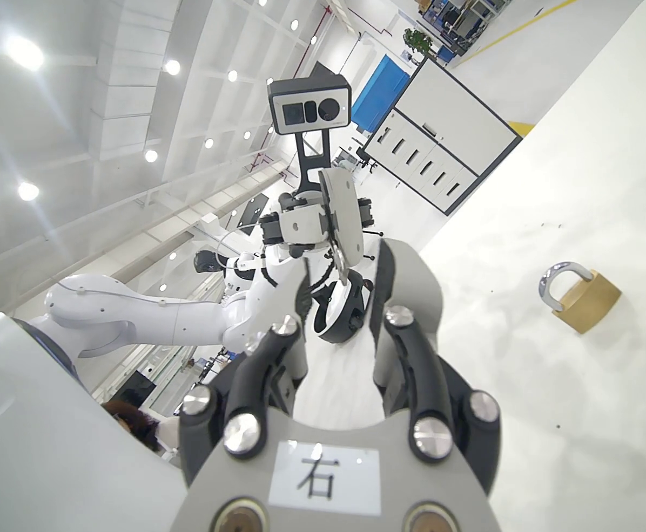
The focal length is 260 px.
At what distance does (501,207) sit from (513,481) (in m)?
0.34

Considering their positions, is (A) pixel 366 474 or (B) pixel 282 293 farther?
(B) pixel 282 293

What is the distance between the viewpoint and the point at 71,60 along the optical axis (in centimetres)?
280.9

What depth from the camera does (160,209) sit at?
5.65 metres

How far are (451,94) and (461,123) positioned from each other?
8.01 inches

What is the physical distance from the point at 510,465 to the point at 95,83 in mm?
5196

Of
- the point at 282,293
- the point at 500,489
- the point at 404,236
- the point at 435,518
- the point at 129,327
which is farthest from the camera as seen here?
the point at 404,236

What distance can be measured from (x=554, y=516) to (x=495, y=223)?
1.101ft

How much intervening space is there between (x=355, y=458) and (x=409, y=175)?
2.15 metres

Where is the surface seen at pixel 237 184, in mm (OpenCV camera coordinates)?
(-2336, -2314, 7176)

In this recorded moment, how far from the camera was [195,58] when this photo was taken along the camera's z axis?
4048mm

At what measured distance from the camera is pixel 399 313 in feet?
0.31

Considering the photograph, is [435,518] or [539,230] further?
[539,230]

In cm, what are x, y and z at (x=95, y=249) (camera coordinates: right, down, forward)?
(-438.7, -32.1, 484.8)

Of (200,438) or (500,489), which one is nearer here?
(200,438)

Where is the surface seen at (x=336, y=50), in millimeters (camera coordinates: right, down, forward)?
(359, -5417, 6070)

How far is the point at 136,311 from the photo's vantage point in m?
0.50

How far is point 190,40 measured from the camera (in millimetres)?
3848

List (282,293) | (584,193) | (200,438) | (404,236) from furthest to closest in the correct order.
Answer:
(404,236) > (584,193) > (282,293) > (200,438)

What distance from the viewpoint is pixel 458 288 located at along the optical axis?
0.37m

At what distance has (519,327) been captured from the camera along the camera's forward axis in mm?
249

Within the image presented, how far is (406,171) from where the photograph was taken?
193.9 centimetres

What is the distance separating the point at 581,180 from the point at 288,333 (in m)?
0.37
